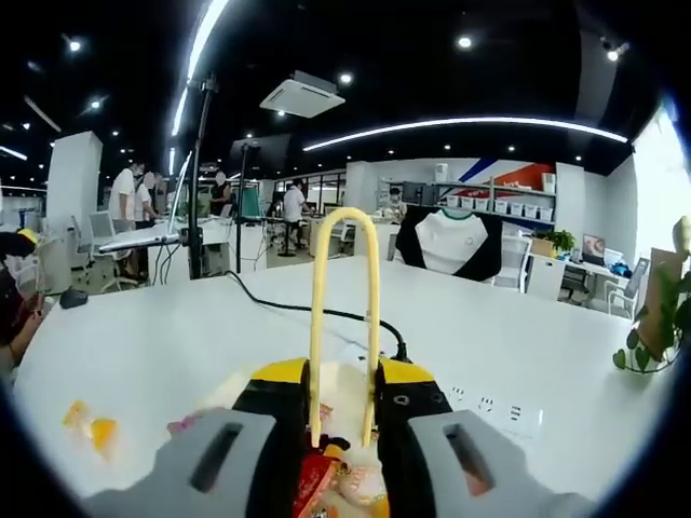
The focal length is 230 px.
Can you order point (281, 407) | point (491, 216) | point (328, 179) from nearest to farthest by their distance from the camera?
point (281, 407)
point (491, 216)
point (328, 179)

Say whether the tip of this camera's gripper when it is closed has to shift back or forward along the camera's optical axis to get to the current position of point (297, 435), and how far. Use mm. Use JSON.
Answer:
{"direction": "back", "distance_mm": 77}

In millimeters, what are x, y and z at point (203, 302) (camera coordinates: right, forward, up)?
(-295, 408, -95)

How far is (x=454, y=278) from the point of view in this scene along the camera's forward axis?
72.0 centimetres

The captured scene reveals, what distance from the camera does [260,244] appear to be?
1.875 meters

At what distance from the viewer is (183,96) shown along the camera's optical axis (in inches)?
72.03

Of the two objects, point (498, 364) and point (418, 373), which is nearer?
point (418, 373)

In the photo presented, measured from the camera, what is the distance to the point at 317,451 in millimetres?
130

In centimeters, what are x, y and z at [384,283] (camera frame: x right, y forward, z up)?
(11.8, 63.6, -7.3)

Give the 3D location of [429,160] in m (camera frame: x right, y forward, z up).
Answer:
(2.073, 4.844, 2.353)

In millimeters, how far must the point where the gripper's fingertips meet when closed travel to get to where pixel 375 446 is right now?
111

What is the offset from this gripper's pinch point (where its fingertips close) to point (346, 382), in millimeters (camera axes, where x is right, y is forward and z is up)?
(-8, 91, -80)

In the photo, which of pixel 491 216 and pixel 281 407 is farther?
pixel 491 216

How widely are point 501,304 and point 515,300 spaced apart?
0.086 m

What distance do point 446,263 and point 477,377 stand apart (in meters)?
0.660

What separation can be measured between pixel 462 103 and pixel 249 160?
3.160 m

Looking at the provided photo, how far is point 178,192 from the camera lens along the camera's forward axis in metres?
0.483

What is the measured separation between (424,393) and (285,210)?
4298 millimetres

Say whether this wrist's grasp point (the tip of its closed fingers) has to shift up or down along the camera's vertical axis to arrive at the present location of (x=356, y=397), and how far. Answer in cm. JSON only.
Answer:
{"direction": "down", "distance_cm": 9.1}

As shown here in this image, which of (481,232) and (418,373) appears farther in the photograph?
(481,232)

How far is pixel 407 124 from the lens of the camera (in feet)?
10.590

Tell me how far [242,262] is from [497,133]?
4784 mm

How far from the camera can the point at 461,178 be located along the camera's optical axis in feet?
14.573

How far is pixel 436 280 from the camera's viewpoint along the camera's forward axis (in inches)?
27.72

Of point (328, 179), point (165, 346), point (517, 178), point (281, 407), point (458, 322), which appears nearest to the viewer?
point (281, 407)

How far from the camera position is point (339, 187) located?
559.8 cm

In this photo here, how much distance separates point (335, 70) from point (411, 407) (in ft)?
10.934
